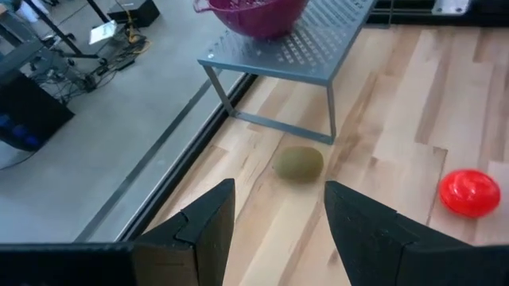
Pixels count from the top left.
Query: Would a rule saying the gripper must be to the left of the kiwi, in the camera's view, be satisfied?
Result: Yes
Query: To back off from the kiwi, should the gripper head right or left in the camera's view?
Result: Left
